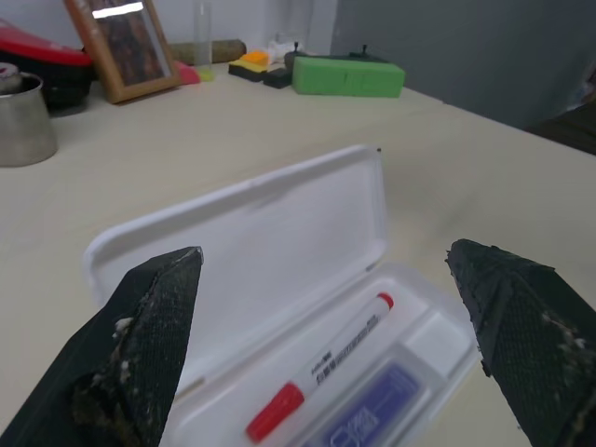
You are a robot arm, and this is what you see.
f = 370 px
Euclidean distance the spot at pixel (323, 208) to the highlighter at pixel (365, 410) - 4.7 inches
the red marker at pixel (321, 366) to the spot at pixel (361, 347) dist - 1.3 inches
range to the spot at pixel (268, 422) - 7.3 inches
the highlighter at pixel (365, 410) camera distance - 7.6 inches
